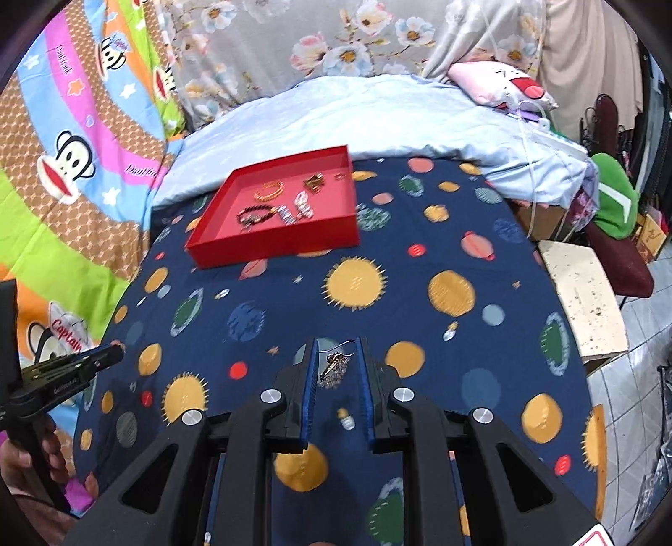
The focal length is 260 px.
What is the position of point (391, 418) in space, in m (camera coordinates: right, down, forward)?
(0.017, 0.043, 0.073)

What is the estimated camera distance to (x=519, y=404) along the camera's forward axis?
0.566 feet

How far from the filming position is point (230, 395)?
0.228 meters

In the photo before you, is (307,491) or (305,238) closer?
(307,491)

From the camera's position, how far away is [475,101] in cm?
68.3

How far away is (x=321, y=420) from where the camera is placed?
0.203m

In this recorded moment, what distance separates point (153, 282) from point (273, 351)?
11.18 inches

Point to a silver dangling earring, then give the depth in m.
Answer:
(333,370), 0.230 m

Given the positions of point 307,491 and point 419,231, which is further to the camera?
point 419,231

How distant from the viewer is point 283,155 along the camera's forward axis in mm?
498

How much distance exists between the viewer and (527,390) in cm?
17.8

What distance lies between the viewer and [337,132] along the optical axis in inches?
21.37

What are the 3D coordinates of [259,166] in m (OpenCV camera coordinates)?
(-0.155, -0.231, 0.466)

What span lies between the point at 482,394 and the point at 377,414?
0.172m

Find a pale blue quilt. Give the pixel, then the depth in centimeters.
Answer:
(378,122), 56.5 centimeters

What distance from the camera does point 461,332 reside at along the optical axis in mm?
231

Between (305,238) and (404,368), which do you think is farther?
(305,238)

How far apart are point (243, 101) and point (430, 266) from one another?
1247mm

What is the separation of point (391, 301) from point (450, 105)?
0.813 m

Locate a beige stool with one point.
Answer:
(582, 307)
